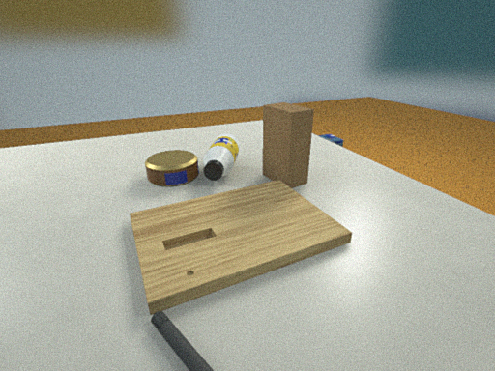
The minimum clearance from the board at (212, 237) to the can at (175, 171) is 2.9 inches.
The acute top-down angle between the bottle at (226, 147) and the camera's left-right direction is 84°.
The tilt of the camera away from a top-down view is 64°.
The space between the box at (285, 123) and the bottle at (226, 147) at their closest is 1.9 inches.
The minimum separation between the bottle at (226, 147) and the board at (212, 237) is 1.7 inches.
